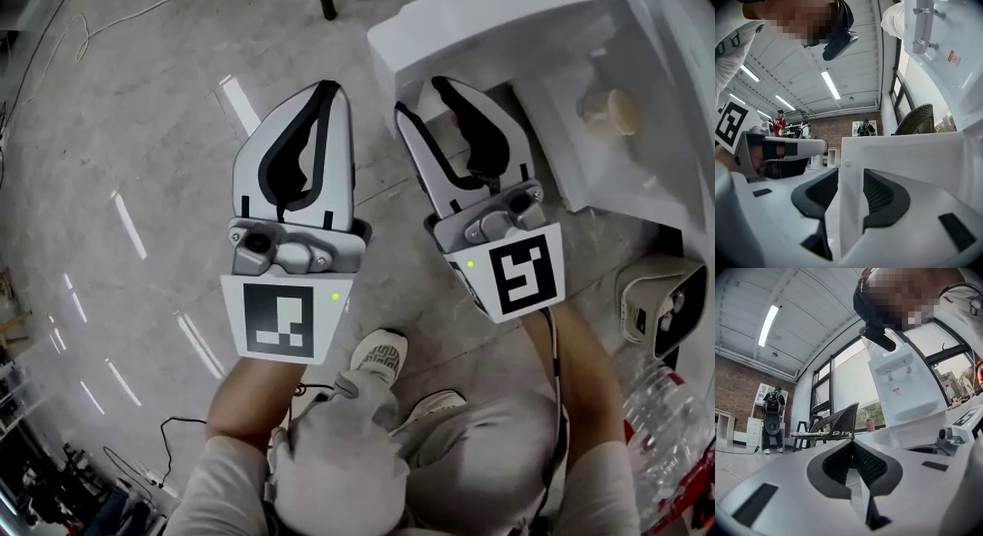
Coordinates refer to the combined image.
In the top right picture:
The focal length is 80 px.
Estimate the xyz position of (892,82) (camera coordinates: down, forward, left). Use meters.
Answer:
(-1.621, 2.012, -1.348)

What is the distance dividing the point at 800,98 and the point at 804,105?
502mm

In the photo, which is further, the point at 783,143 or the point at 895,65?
the point at 895,65

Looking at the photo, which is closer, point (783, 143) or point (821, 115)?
point (783, 143)

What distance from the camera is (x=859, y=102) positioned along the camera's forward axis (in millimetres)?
3502

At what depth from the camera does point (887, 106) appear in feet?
7.46

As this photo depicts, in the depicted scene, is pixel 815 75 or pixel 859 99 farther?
pixel 859 99

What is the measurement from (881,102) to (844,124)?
1932 mm

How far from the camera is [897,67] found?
143.6 cm

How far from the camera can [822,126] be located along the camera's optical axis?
4.09 meters

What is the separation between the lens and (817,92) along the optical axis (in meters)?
2.97

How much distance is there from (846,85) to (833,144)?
99.57 inches

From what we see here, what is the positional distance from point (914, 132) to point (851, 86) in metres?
2.93

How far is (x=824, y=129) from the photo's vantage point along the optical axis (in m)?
4.00

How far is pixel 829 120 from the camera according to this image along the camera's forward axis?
4.08 metres

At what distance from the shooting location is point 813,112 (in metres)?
4.37

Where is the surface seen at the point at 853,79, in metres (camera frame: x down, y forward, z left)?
(-1.853, 2.347, -0.156)
